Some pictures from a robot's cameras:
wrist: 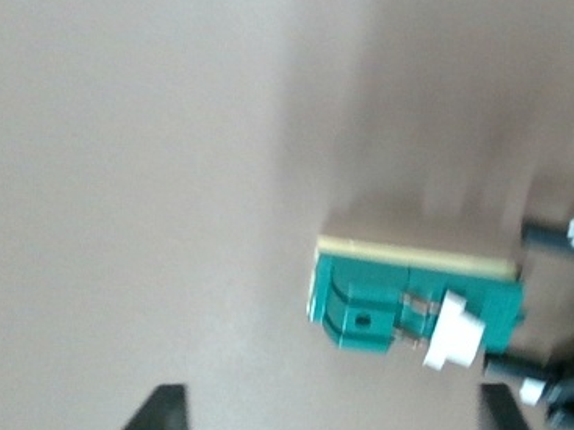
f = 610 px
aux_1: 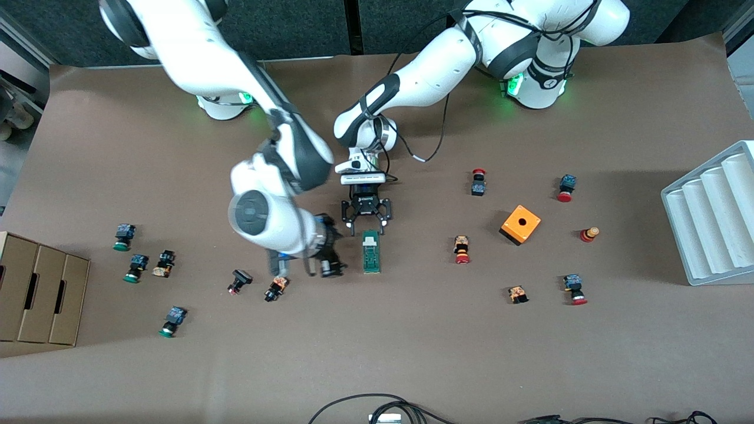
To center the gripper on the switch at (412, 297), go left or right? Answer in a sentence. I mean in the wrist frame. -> Pretty sure it's right.
